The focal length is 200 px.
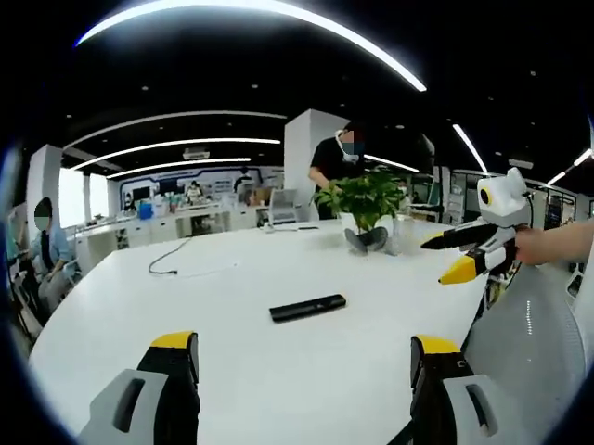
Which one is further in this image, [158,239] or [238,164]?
[238,164]

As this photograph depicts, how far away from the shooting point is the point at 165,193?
421.1 cm

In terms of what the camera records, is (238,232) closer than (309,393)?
No

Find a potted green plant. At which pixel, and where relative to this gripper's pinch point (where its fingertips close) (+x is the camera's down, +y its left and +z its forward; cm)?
(367, 199), offset (-20.6, -22.8, 59.2)

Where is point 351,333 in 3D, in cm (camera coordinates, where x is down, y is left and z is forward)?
(15.5, -7.2, 29.7)

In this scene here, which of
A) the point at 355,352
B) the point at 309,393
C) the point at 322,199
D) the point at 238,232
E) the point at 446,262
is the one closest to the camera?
the point at 309,393

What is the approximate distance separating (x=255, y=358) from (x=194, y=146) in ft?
19.67

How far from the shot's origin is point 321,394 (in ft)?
0.60

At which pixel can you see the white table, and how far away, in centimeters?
[232, 371], 21.1 centimeters

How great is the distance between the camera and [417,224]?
1.31 m

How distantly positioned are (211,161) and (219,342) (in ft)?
19.16

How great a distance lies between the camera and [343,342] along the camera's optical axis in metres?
0.28

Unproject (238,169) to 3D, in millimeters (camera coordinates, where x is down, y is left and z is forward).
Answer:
(-2096, 2023, 5254)

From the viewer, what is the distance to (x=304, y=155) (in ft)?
10.52

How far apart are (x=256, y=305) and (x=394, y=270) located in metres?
0.40

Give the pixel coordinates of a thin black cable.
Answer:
(174,272)

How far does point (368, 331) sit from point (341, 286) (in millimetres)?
175

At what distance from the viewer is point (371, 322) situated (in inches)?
12.64

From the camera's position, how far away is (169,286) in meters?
0.42

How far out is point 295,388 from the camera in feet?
0.63

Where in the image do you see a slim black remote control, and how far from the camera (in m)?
[307, 308], 0.353 m
